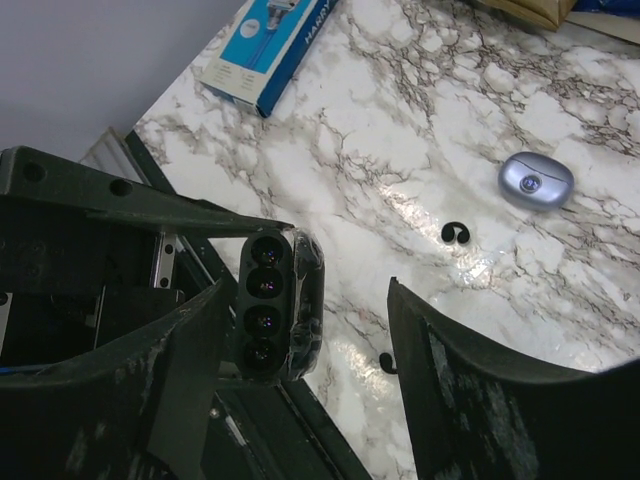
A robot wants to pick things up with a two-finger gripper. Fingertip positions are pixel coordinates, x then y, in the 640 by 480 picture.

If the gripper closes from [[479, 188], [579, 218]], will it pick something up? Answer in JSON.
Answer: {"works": false, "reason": "slips"}

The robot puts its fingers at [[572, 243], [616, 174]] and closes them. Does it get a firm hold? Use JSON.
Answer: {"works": false, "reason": "misses"}

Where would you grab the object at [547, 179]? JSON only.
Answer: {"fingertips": [[515, 217], [550, 154]]}

